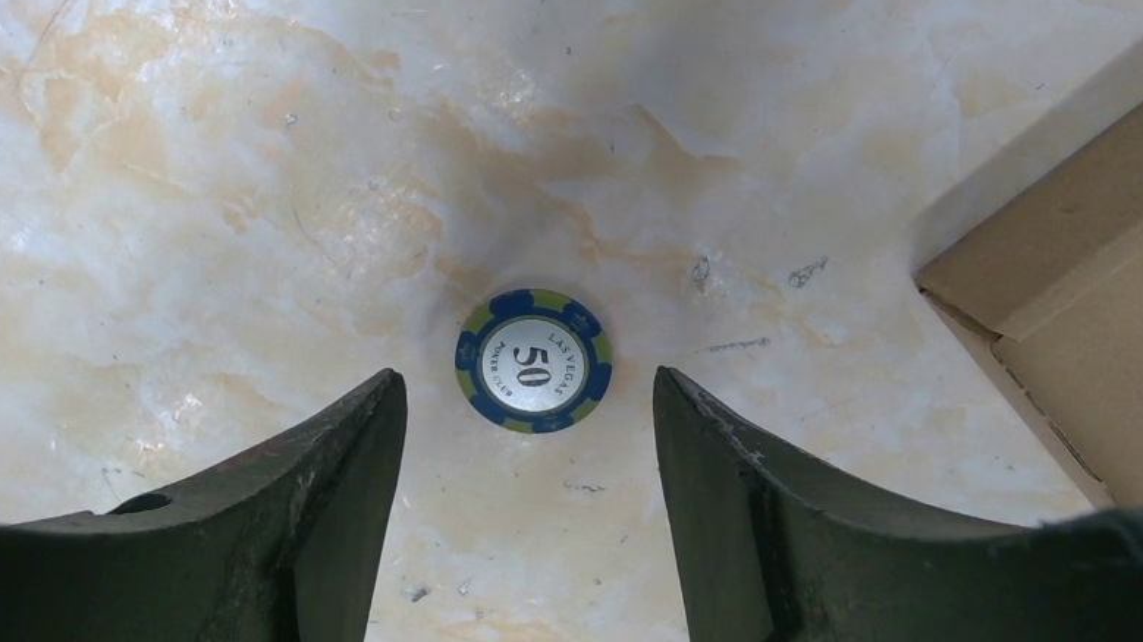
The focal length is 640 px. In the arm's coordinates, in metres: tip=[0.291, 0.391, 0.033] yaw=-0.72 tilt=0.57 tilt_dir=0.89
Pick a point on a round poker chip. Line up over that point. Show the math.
Round poker chip: pixel (534, 367)
Where the gripper would land: (531, 362)
Gap right in the picture: about 0.001 m
Gap up in the picture: about -0.002 m
Picture right, in the arm's axes = (cos(yaw), sin(yaw)) = (cos(-0.72), sin(-0.72)) = (0.752, -0.659)
Picture up, in the arm's axes = (-sin(yaw), cos(yaw)) = (0.659, 0.752)
Move = gap right * picture right + gap up * picture up = 0.001 * (0.752, -0.659) + (-0.002) * (0.659, 0.752) = (-0.001, -0.002) m
New position = tip + move = (0.291, 0.391) + (-0.001, -0.002) = (0.290, 0.389) m
Distance to move = sqrt((-0.001)^2 + (-0.002)^2) = 0.002 m
Lined up to begin with (within 0.02 m)? 0.002 < 0.02, so yes
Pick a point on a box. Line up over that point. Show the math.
Box: pixel (1045, 286)
Where the gripper would land: (531, 362)
Gap right in the picture: about 0.100 m
Gap up in the picture: about 0.030 m
Picture right, in the arm's axes = (cos(yaw), sin(yaw)) = (cos(-0.72), sin(-0.72)) = (0.752, -0.659)
Picture up, in the arm's axes = (-sin(yaw), cos(yaw)) = (0.659, 0.752)
Move = gap right * picture right + gap up * picture up = 0.100 * (0.752, -0.659) + 0.030 * (0.659, 0.752) = (0.095, -0.043) m
New position = tip + move = (0.291, 0.391) + (0.095, -0.043) = (0.386, 0.348) m
Distance to move = sqrt(0.095^2 + (-0.043)^2) = 0.104 m
Lined up to begin with (within 0.02 m)? 0.104 >= 0.02, so no
